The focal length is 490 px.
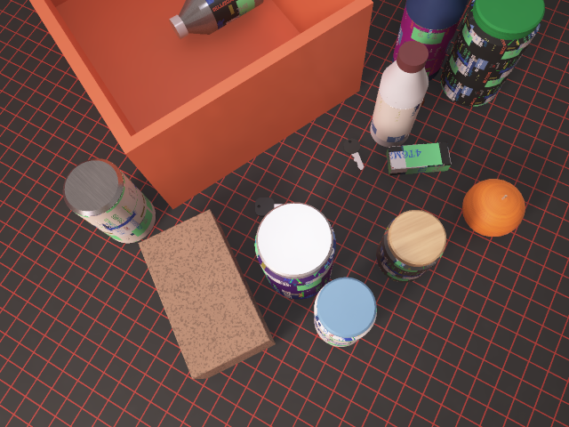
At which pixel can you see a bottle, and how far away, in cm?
(209, 15), 67.2 cm

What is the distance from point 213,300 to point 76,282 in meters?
0.208

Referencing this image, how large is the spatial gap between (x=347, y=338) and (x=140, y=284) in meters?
0.281

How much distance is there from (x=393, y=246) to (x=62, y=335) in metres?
0.409

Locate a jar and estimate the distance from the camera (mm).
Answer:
(411, 245), 507 mm

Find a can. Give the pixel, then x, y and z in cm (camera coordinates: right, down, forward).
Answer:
[108,200], at (-18.4, -1.4, 51.7)

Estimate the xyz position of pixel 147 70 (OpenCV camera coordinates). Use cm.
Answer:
(-19.7, -20.5, 70.5)

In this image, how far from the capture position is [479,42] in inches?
21.47

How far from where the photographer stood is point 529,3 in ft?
1.726

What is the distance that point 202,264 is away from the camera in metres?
0.537

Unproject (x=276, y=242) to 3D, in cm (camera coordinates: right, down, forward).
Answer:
(-0.8, 2.8, 47.9)

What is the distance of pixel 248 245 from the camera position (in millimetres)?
619

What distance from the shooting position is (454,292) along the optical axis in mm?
586

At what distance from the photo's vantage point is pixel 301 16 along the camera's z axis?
66.8 centimetres

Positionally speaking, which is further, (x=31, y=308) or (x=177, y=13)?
(x=177, y=13)

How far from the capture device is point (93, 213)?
1.691ft

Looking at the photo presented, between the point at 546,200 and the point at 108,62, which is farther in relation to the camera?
the point at 108,62

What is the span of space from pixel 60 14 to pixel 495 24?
61.4cm

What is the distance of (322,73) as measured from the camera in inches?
22.70

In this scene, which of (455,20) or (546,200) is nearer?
(455,20)
